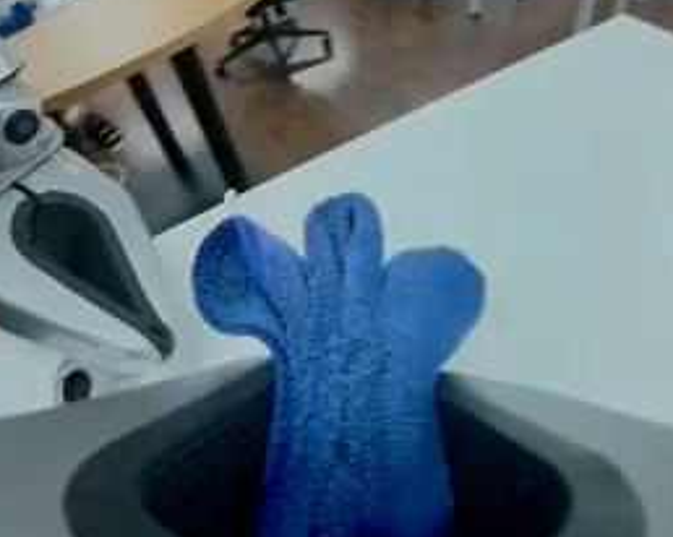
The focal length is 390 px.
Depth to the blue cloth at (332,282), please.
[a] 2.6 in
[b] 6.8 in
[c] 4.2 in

c

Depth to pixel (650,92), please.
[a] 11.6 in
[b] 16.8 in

a

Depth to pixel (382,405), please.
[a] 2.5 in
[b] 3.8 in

b

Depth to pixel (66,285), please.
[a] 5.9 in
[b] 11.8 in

a

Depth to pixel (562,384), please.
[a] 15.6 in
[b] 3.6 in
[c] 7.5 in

c

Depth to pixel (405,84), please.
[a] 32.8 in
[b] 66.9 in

b

